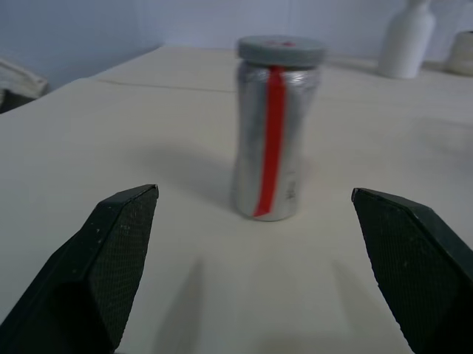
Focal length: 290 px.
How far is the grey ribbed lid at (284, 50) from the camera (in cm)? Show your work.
Physical size ≈ 4.4 cm
Edges: (238, 48), (325, 53)
Size in pixels = √((325 - 238)² + (53 - 48)²) = 87 px
Depth = focal length · physical size / size in pixels = 290 · 4.4 / 87 = 14.7 cm
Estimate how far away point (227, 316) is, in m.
0.12
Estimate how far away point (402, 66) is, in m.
0.57
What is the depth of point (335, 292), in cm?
13.5
